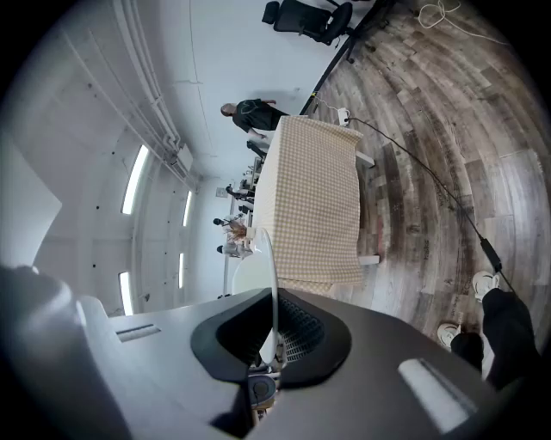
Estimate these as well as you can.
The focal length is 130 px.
The surface at (185,246) and the surface at (325,255) are 225 inches apart.
The surface at (248,233) and the surface at (273,189) are 25 inches apart.
The surface at (296,217) and the surface at (295,141) are 15 inches apart.
In this image, the depth of the surface at (295,141) is roughly 23 inches.
The picture puts the surface at (325,255) at a depth of 22 inches.
The range from the camera to the surface at (248,233) is 44 inches.
In camera coordinates, the surface at (185,246) has a depth of 183 inches.
The distance from the camera to the surface at (273,189) comes out to 23 inches.
